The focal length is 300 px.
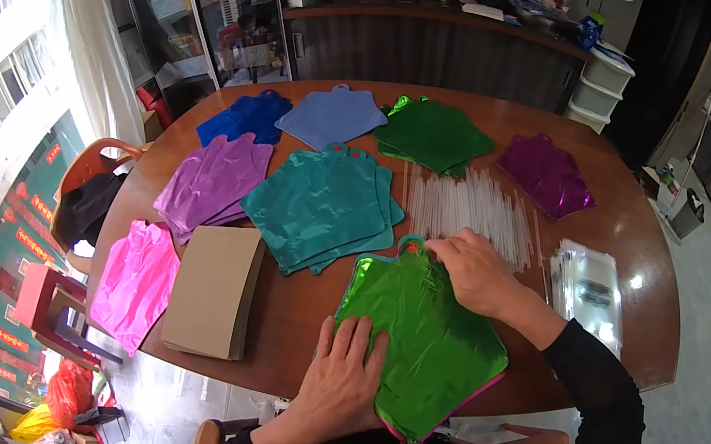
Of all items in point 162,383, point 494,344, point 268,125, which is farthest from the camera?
point 162,383

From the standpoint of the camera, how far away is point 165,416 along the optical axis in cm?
89.1

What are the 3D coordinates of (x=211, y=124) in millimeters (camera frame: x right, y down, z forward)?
(-362, -250, 657)

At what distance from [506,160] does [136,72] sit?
1.850 m

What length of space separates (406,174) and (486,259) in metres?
0.239

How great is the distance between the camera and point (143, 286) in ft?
1.308

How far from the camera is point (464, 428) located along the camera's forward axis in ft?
2.843

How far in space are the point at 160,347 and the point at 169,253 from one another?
164mm

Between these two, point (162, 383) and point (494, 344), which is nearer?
point (494, 344)

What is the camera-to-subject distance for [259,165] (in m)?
0.544

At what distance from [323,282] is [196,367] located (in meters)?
0.222

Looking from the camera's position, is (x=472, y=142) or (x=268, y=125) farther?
(x=268, y=125)

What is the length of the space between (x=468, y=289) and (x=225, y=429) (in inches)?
19.75

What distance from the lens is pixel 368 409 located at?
282 mm

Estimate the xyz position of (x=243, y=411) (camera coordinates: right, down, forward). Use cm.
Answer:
(-45.7, 73.6, 93.6)

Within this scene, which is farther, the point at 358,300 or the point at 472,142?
the point at 472,142

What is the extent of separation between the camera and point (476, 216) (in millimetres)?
436

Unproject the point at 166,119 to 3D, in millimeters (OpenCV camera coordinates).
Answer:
(-1269, -711, 1610)

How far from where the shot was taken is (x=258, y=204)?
48.3 centimetres

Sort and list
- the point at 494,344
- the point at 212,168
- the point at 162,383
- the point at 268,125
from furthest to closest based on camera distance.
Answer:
the point at 162,383 > the point at 268,125 > the point at 212,168 > the point at 494,344

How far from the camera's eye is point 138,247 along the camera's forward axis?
0.444 meters

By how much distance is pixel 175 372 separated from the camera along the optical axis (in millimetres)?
1007

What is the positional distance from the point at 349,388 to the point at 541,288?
0.315m
